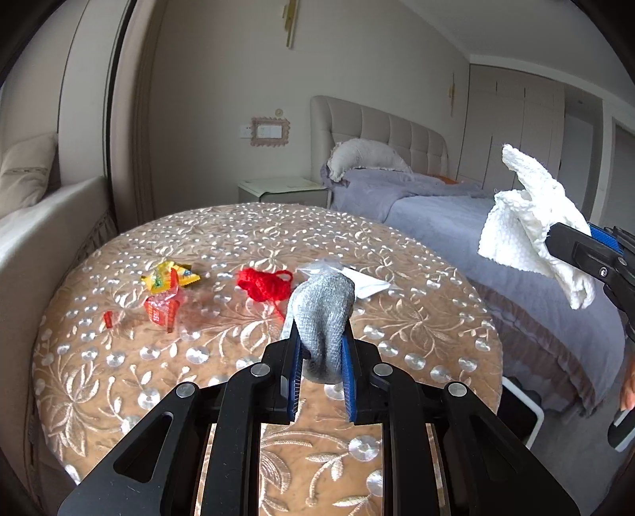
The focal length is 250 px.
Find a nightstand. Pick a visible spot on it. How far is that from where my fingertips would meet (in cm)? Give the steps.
Where the fingertips would meet: at (318, 330), depth ≈ 13.1 cm
Nightstand: at (289, 190), depth ≈ 129.9 cm
Ahead = object depth - fingertip depth = 129.9 - 13.1 = 116.8 cm
Right of the fingertips ≈ -16.1 cm
Down from the fingertips ≈ -45.1 cm
Total distance = sqrt(ahead^2 + right^2 + down^2) = sqrt(116.8^2 + (-16.1)^2 + (-45.1)^2) = 126.2 cm
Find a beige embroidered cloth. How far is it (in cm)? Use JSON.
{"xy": [206, 350], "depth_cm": 22.8}
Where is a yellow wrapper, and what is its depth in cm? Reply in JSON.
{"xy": [157, 282], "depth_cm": 27.1}
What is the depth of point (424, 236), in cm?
103.7
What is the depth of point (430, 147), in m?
2.225
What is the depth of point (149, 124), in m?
0.939
